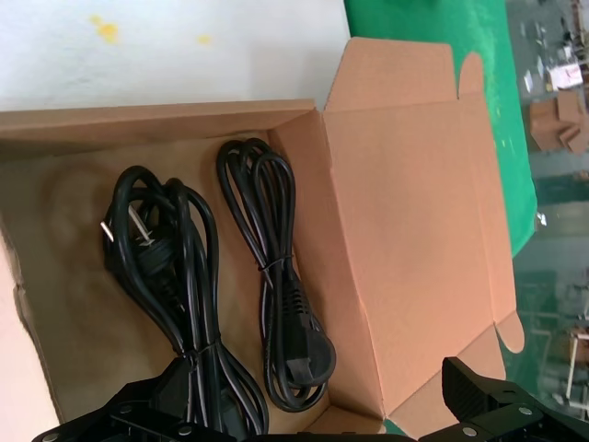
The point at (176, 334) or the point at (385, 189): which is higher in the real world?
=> point at (385, 189)
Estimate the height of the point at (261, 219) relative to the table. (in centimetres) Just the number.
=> 2.7
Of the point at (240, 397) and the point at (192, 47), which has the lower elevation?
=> point at (192, 47)
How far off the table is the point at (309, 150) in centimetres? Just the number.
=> 4.4
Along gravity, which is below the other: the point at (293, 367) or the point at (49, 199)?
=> point at (49, 199)
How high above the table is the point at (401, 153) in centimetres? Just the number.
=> 6.6
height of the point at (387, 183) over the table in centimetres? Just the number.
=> 6.4
